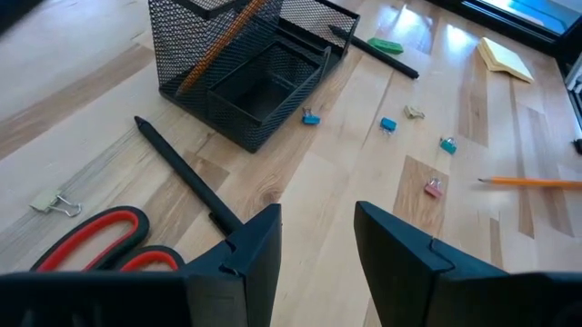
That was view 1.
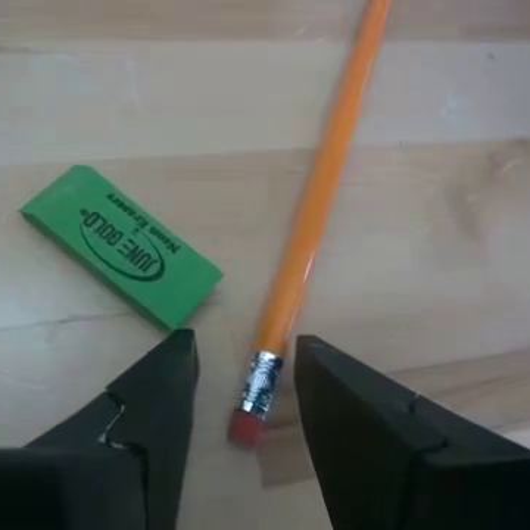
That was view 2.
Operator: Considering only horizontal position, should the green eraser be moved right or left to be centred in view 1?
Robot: left
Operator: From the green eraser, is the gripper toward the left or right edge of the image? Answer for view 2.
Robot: right
